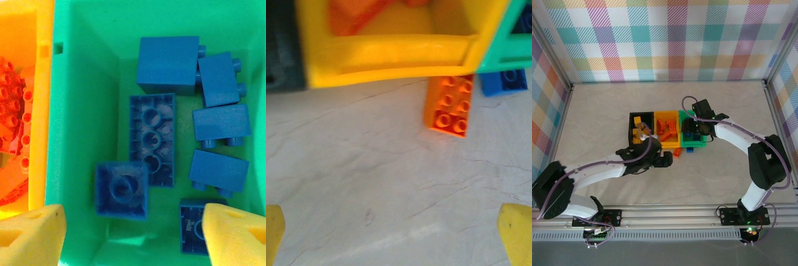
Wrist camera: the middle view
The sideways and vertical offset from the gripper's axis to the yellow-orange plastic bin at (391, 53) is 1 millimetre to the right and 59 millimetres up.
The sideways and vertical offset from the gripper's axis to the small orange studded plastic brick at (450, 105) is 46 millimetres to the right and 19 millimetres up.
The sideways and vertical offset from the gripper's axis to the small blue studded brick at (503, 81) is 97 millimetres to the right and 32 millimetres up.
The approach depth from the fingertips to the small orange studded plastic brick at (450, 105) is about 89 millimetres.
